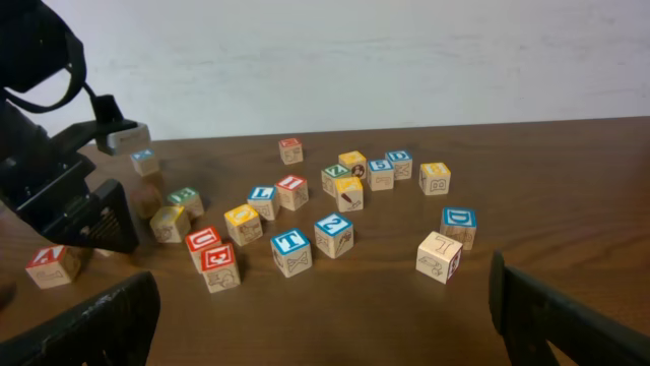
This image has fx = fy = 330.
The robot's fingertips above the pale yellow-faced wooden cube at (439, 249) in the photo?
no
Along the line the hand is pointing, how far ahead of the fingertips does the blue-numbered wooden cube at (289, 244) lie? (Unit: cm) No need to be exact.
19 cm
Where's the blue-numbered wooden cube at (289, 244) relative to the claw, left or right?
left
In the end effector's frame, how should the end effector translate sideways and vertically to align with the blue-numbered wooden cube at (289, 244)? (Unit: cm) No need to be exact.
left: 3 cm and down: 12 cm
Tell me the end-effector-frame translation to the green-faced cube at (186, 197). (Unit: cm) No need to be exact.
left: 17 cm, down: 12 cm and forward: 29 cm
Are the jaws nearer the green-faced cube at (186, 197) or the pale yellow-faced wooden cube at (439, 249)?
the pale yellow-faced wooden cube
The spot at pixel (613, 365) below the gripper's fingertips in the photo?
yes
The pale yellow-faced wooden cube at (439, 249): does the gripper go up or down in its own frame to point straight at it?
down
